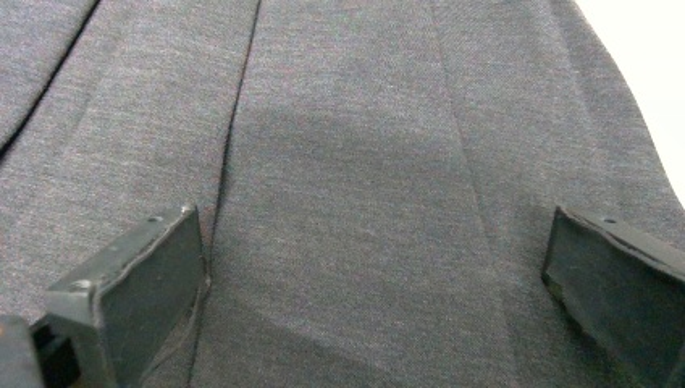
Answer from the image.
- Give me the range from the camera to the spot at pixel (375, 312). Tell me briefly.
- The spot at pixel (375, 312) sits about 8.5 cm away.
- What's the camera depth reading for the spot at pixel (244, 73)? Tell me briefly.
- The camera is 12.3 cm from the spot at pixel (244, 73).
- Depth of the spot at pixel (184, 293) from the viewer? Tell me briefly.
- Roughly 7.5 cm.
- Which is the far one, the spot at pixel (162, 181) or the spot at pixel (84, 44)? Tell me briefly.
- The spot at pixel (84, 44).
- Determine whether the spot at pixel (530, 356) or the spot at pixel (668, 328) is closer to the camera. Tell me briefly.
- The spot at pixel (668, 328), by the look of it.
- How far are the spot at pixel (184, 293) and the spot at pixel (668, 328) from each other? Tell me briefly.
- Somewhere around 9.0 cm.
